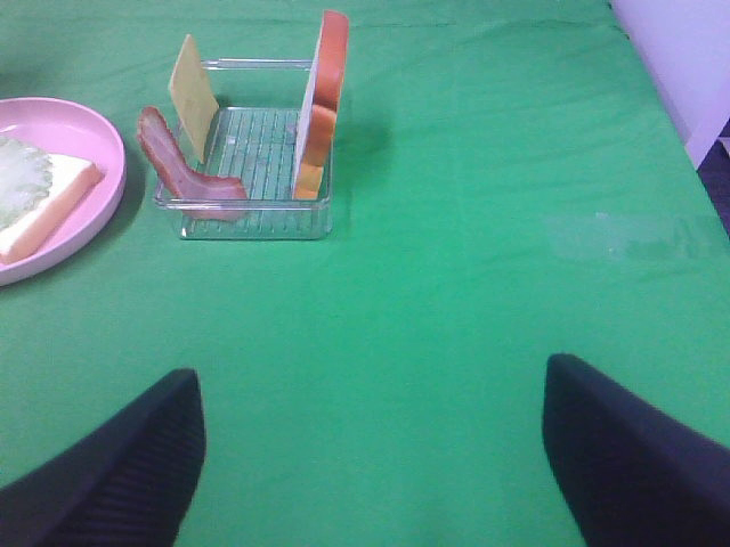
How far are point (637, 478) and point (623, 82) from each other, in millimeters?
601mm
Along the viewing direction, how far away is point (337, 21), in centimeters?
I'd say 41cm.
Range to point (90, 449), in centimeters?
I'd say 8cm.
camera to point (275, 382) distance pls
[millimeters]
Depth: 382mm.
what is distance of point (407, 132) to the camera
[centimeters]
55cm or so.
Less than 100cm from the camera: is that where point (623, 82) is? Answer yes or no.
yes
